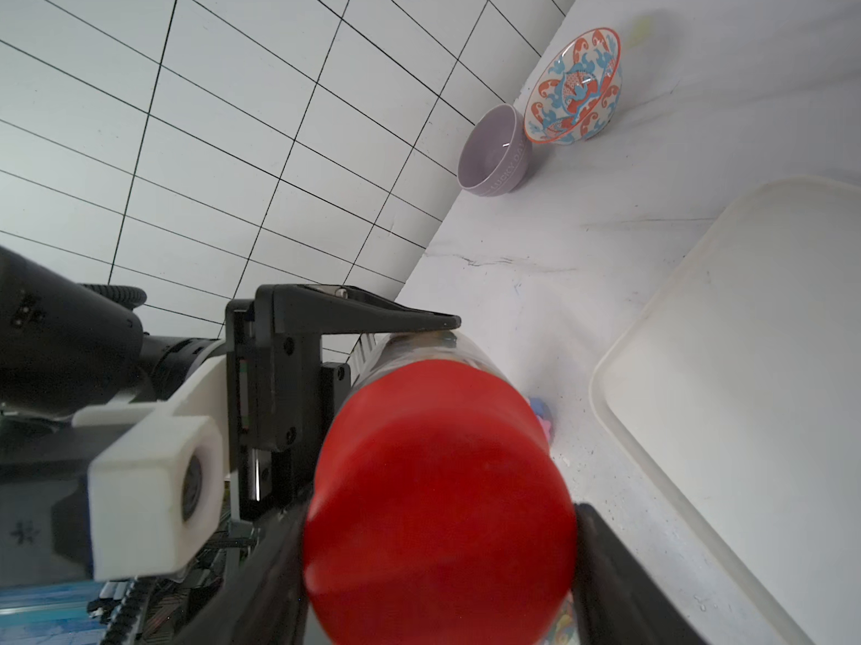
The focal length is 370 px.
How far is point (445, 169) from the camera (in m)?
0.66
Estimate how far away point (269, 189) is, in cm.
58.0
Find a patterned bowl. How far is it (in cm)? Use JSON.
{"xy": [574, 93], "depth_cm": 45.4}
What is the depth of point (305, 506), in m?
0.09
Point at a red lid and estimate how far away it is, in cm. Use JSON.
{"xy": [439, 552], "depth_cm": 7.8}
